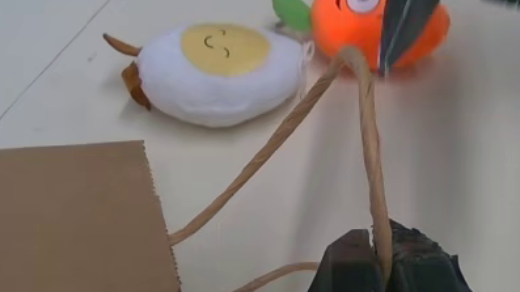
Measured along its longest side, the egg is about 101mm.
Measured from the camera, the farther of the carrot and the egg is the carrot.
